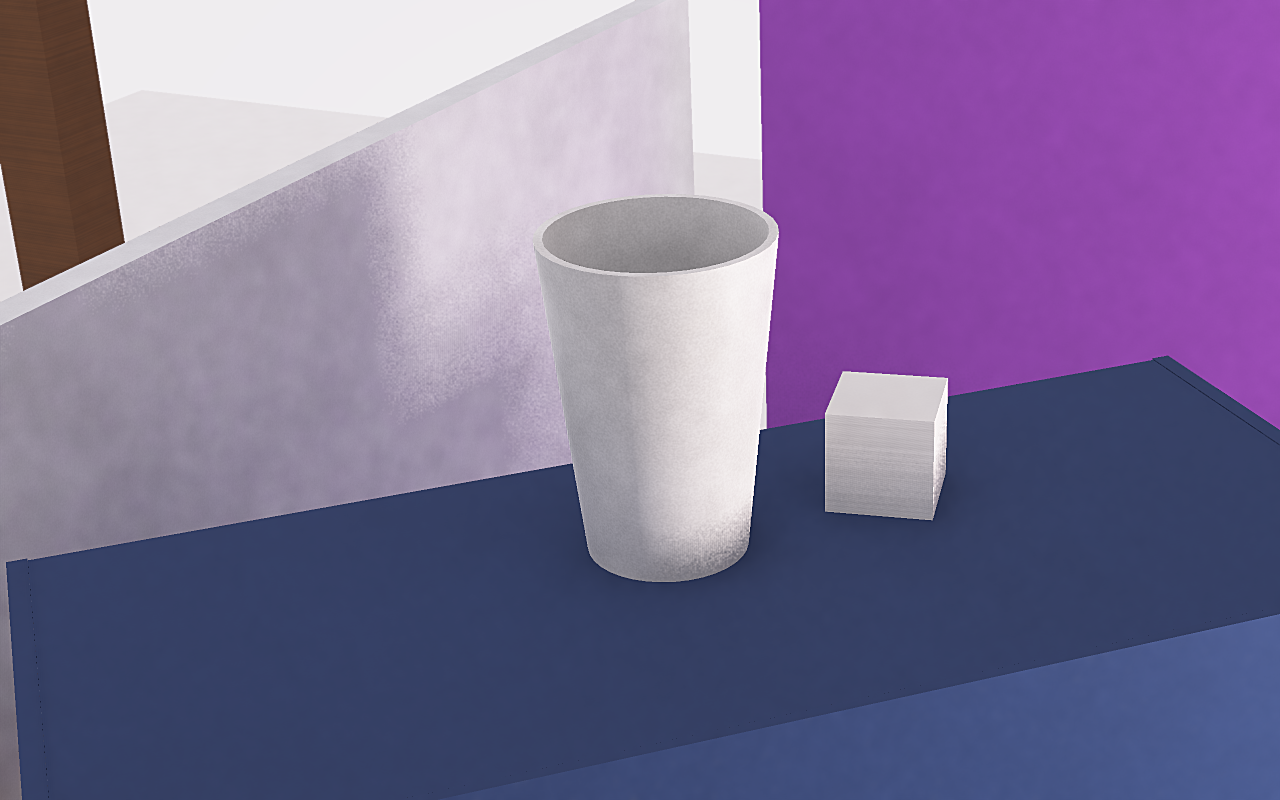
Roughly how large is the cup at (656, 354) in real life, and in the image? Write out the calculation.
Actual size ≈ 13.0 cm
Endpoints: (656, 194), (656, 581)
Size in the image = 581 - 194 = 387 px
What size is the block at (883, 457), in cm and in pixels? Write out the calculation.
Actual size ≈ 5.1 cm
Endpoints: (880, 515), (889, 374)
Size in the image = sqrt((889 - 880)^2 + (515 - 374)^2) = 141 px
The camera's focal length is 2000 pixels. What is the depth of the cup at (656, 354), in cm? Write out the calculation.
Distance = focal length * actual size / size in the image = 2000 * 13.0 / 387 = 67.2 cm
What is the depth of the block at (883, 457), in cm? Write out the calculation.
Distance = focal length * actual size / size in the image = 2000 * 5.1 / 141 = 72.3 cm
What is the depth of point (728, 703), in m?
0.59
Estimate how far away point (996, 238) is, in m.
1.29
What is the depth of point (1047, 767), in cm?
61.9
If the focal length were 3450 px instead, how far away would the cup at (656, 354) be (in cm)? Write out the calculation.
Distance = focal length * actual size / size in the image = 3450 * 13.0 / 387 = 115.9 cm
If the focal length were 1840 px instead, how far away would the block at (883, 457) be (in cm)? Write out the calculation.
Distance = focal length * actual size / size in the image = 1840 * 5.1 / 141 = 66.6 cm
